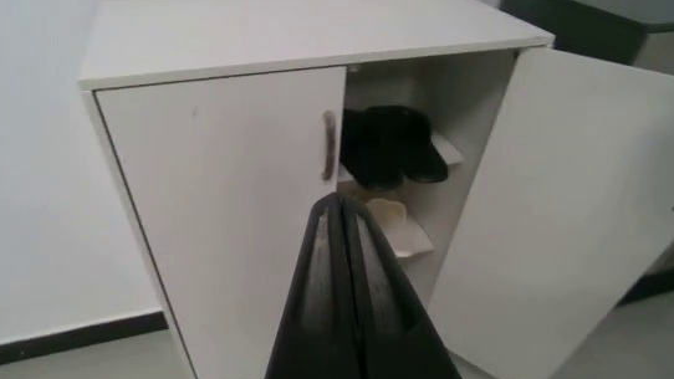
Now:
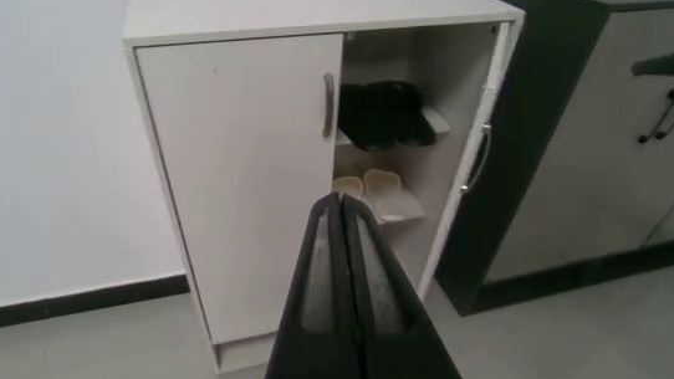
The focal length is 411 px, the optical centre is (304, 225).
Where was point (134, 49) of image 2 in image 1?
[94, 92]
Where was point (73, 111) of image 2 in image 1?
[42, 143]
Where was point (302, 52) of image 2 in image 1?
[297, 88]
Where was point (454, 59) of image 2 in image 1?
[468, 83]
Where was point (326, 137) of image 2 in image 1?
[326, 180]
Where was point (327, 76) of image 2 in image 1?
[327, 113]
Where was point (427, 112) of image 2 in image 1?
[436, 140]
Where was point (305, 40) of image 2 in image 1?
[300, 74]
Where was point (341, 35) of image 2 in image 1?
[344, 68]
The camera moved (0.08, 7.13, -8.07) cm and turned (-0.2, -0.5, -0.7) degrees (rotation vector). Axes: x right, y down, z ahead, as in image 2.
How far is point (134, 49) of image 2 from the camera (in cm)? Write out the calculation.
In image 1: (94, 92)
Lens distortion: small
With the camera's turn undone = (94, 92) rotated by (0.2, 0.5, 0.7) degrees = (100, 88)
Disparity in y = 88 - 49 = 39 px
Pixels from centre = 88 - 225 = -137 px
Depth = (focal length × move down - pixels from centre × move ahead) / disparity = (411 × 7.13 - (-137) × (-8.07)) / 39 = (2930.43 - 1105.59) / 39 = 1824.84 / 39 = 46.8 cm
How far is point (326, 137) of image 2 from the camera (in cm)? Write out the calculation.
In image 1: (326, 180)
Lens distortion: small
With the camera's turn undone = (326, 180) rotated by (0.2, 0.5, 0.7) degrees = (330, 179)
Disparity in y = 179 - 137 = 42 px
Pixels from centre = 179 - 225 = -46 px
Depth = (focal length × move down - pixels from centre × move ahead) / disparity = (411 × 7.13 - (-46) × (-8.07)) / 42 = (2930.43 - 371.22) / 42 = 2559.21 / 42 = 60.9 cm
